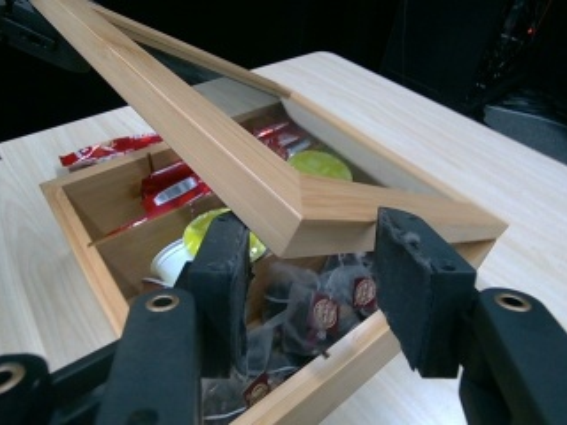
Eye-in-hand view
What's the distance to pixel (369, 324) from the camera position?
20.7 cm

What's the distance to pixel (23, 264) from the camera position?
31.4 cm

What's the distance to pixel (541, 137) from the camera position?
176.0 cm

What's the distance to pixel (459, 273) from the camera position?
6.9 cm

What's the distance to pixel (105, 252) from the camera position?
24.4 cm

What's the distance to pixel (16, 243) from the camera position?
33.0 cm

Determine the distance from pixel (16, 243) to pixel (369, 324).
30.5 cm

